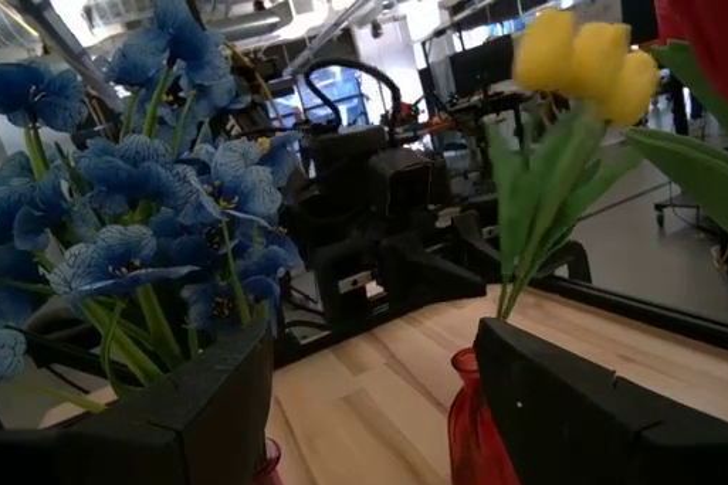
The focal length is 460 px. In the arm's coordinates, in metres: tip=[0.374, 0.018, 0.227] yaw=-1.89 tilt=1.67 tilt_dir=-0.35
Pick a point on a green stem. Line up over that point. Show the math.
Green stem: pixel (236, 281)
Going straight down, the gripper lands: below the image
Offset right in the image: about -0.048 m
Offset up in the image: about 0.063 m
Image right, in the arm's axes = (cos(yaw), sin(yaw)) = (cos(-1.89), sin(-1.89)) = (-0.314, -0.949)
Image up, in the arm's axes = (-sin(yaw), cos(yaw)) = (0.949, -0.314)
Move = offset right * image right + offset up * image up = -0.048 * (-0.314, -0.949) + 0.063 * (0.949, -0.314) = (0.075, 0.026) m
New position = tip + move = (0.374, 0.018) + (0.075, 0.026) = (0.449, 0.044) m
Distance to move = sqrt(0.075^2 + 0.026^2) = 0.079 m
Lined up before the move (within 0.02 m)? 0.079 >= 0.02, so no
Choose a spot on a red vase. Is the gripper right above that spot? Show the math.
Red vase: pixel (484, 481)
Going straight down, the gripper lands: below the image
Offset right in the image: about 0.034 m
Offset up in the image: about 0.175 m
Image right, in the arm's axes = (cos(yaw), sin(yaw)) = (cos(-1.89), sin(-1.89)) = (-0.314, -0.949)
Image up, in the arm's axes = (-sin(yaw), cos(yaw)) = (0.949, -0.314)
Move = offset right * image right + offset up * image up = 0.034 * (-0.314, -0.949) + 0.175 * (0.949, -0.314) = (0.155, -0.087) m
New position = tip + move = (0.374, 0.018) + (0.155, -0.087) = (0.529, -0.069) m
Distance to move = sqrt(0.155^2 + (-0.087)^2) = 0.178 m
Lined up (within 0.02 m)? 0.178 >= 0.02, so no
